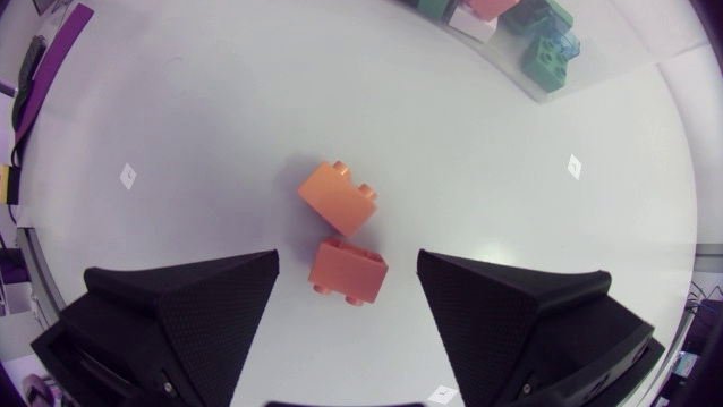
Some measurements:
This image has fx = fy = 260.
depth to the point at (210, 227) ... 13.8 centimeters
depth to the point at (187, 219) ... 13.7 centimeters
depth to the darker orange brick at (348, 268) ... 11.0 centimeters
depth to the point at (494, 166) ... 14.6 centimeters
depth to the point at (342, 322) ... 13.9 centimeters
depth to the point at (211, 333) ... 5.1 centimeters
